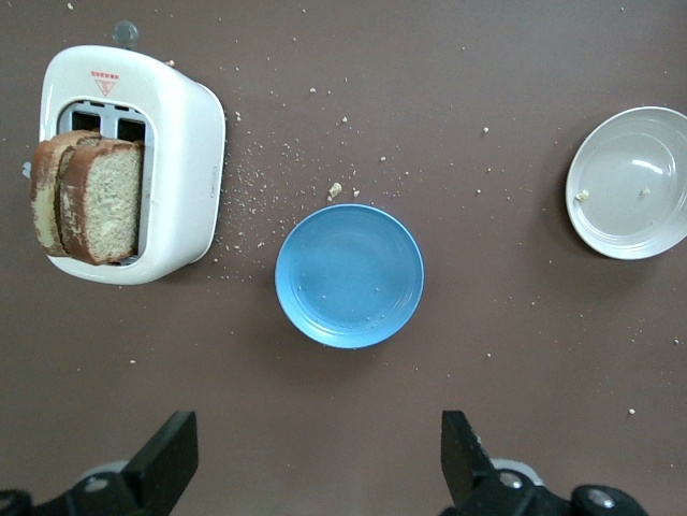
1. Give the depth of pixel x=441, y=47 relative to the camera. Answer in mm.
523 mm
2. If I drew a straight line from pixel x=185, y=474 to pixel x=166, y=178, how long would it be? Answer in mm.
317 mm
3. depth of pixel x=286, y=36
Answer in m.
0.515 m
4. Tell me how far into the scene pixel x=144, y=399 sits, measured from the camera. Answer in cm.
60.9 cm
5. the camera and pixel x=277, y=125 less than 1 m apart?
Yes
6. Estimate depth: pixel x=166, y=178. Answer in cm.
39.4 cm
